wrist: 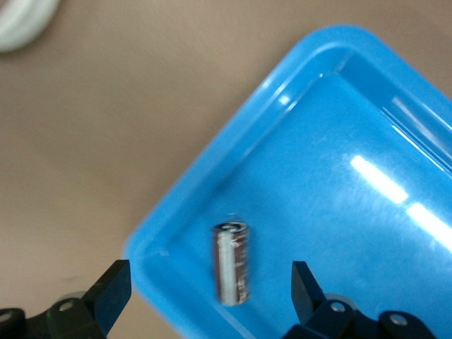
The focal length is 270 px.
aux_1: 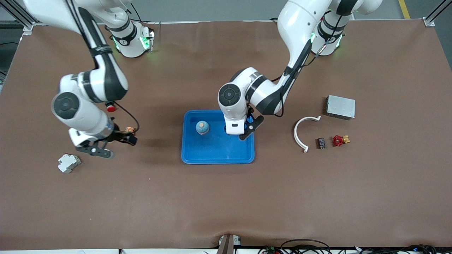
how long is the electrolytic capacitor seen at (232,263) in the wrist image approximately 6.7 centimetres
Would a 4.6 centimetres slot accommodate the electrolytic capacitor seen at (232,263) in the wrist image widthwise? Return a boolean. true
